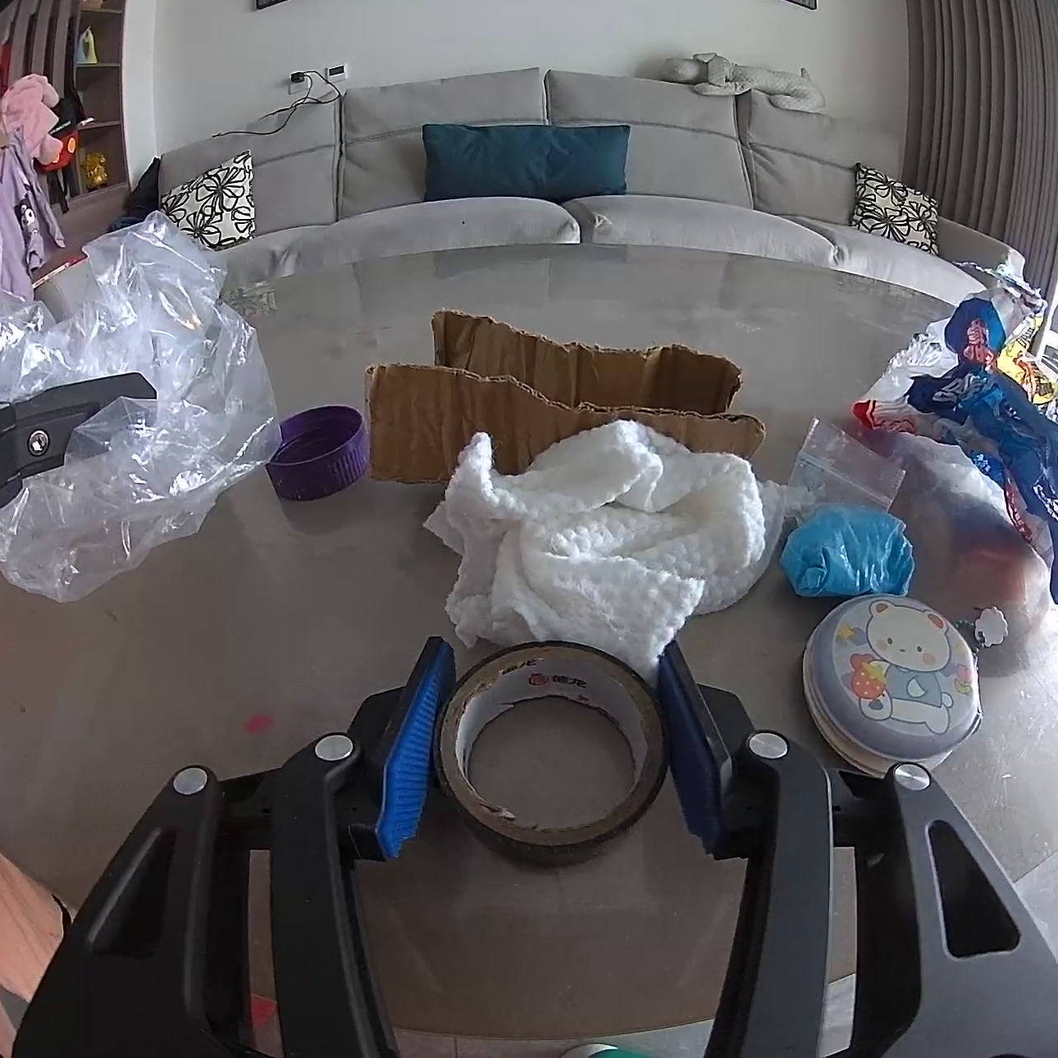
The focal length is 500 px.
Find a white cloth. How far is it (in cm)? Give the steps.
Pixel: (623, 534)
Edges: (581, 643), (621, 421)
Apparent size = √((621 − 581)² + (643 − 421)²) = 226 px
True size ≈ 5.3 cm
Distance from the camera = focal length × true size ÷ apparent size = 500 × 5.3 ÷ 226 = 11.7 cm
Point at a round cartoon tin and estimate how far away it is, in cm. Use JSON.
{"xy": [891, 693], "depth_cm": 10.0}
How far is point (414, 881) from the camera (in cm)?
8.7
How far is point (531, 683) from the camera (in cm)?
11.3
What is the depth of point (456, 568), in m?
0.156
